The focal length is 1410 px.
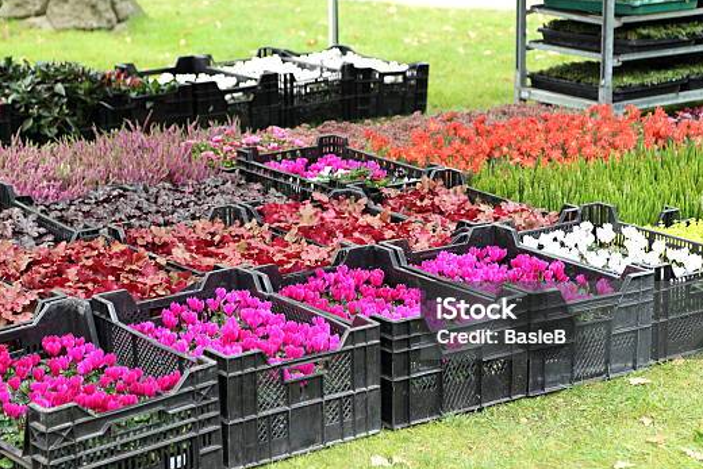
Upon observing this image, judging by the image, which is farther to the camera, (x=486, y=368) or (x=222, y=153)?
(x=222, y=153)

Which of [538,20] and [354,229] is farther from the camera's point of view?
[538,20]

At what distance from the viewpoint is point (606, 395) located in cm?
629

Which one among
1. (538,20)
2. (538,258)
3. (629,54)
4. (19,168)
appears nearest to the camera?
(538,258)

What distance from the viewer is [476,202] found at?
8.46 metres

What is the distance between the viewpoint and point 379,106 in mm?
12356

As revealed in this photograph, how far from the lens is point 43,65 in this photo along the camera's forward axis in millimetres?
11383

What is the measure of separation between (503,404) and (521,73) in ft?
24.1

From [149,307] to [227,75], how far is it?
602cm

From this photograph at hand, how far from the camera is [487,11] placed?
20.6 meters

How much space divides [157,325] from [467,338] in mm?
1451

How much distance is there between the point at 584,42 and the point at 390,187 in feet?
14.7

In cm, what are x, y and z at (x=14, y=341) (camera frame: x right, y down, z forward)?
(-148, 47, 618)

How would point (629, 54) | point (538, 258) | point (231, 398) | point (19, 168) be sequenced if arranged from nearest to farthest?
point (231, 398) < point (538, 258) < point (19, 168) < point (629, 54)

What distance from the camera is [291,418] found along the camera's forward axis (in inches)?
221

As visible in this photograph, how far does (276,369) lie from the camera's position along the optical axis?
5.56 m

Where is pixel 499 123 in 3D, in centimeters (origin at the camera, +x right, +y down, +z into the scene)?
(107, -80, 1021)

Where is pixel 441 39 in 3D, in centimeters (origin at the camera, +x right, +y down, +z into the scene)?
(114, -246, 1782)

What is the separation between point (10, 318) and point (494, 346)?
216 centimetres

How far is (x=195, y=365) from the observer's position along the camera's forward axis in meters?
5.48

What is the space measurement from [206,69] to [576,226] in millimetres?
5608

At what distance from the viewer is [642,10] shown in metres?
12.2

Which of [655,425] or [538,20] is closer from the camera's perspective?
[655,425]
